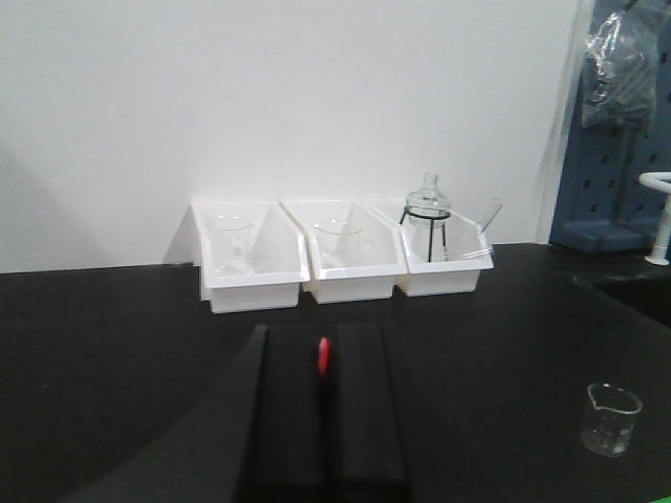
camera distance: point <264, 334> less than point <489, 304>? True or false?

true

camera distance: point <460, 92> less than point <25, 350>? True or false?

false

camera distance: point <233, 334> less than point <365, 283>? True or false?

true

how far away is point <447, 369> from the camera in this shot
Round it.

approximately 66 cm

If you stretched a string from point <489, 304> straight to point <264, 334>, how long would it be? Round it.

approximately 79 cm

